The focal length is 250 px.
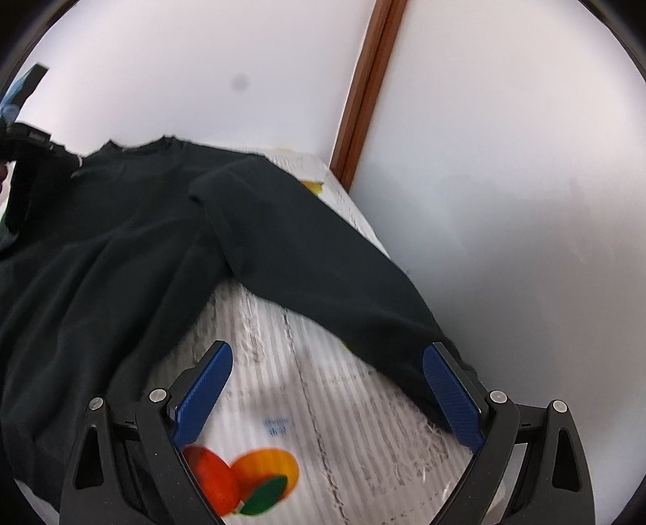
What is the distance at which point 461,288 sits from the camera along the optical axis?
0.291 meters

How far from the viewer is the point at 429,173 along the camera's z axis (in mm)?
326

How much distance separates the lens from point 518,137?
0.605 feet

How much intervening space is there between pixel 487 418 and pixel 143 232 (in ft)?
1.029

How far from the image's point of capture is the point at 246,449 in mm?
134

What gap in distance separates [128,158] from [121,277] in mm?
343

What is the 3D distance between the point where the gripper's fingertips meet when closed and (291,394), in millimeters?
77

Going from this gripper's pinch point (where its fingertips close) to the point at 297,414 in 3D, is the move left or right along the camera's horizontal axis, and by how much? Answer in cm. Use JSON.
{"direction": "left", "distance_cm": 2.3}

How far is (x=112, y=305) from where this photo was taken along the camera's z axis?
144mm

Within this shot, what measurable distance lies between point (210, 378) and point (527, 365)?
28.4 centimetres

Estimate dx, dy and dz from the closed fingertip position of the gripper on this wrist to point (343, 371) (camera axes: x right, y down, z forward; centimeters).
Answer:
(1.3, 4.6, 7.4)

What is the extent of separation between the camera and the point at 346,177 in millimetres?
528

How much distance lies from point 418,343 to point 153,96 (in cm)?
60.7

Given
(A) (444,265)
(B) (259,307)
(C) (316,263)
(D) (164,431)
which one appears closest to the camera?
(D) (164,431)

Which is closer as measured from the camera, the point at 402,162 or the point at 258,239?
the point at 258,239

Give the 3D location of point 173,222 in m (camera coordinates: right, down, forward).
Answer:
(-0.176, -0.061, 0.245)

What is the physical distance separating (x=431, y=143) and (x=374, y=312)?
0.897 ft

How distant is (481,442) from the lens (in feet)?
0.174

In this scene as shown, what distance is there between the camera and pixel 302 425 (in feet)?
0.524

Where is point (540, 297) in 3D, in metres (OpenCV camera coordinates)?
(0.217, 0.023, 0.184)

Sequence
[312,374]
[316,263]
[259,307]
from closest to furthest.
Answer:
[312,374]
[259,307]
[316,263]

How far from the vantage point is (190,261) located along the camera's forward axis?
198mm

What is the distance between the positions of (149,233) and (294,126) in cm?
40.6

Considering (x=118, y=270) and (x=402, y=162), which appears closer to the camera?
(x=118, y=270)

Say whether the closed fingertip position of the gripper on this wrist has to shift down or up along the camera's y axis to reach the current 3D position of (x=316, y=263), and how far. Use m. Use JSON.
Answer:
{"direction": "up", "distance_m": 0.050}

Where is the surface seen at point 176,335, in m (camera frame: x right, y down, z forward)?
(-0.110, 0.044, 0.155)
